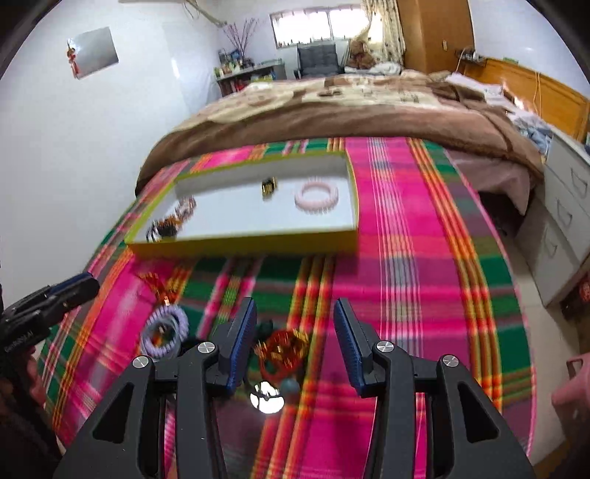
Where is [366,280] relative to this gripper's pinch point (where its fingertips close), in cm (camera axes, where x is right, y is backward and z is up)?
(5.9, -4.9, 0.9)

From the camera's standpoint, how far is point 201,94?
1.854m

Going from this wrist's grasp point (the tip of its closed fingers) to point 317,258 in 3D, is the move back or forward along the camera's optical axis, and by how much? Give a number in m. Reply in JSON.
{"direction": "forward", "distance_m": 0.074}

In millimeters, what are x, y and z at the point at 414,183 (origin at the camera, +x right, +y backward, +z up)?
(155, -252, 81)

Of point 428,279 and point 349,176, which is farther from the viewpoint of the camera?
point 349,176

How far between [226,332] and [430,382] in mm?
84

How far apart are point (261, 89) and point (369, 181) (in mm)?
1381

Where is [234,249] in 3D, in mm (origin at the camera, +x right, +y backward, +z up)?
(-56, -212, -2)

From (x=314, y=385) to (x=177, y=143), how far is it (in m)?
0.915

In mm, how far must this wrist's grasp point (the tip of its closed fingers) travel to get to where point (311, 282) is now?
60

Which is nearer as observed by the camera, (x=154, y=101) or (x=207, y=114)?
(x=207, y=114)

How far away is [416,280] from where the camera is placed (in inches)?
6.58

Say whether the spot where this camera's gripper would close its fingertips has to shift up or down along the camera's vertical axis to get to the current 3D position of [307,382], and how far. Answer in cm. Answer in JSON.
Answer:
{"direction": "down", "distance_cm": 5.5}

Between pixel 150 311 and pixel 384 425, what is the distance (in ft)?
0.756

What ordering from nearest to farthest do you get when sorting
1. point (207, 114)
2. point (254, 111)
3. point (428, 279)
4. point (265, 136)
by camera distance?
point (428, 279) → point (265, 136) → point (254, 111) → point (207, 114)

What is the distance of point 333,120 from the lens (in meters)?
0.643

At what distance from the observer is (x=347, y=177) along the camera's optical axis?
277 mm

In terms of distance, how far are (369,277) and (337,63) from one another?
2.800 meters

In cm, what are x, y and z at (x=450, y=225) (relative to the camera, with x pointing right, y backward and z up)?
(16.6, -19.7, 2.3)

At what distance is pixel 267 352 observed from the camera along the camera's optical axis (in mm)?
143

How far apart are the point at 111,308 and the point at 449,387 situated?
0.316 m

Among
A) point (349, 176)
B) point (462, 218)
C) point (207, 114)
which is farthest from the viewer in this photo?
point (207, 114)

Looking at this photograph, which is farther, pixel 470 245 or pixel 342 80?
pixel 342 80

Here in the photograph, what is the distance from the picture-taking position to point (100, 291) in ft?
0.748

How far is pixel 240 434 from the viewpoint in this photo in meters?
0.112

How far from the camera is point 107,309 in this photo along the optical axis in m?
0.205

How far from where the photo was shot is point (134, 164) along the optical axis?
50.31 inches
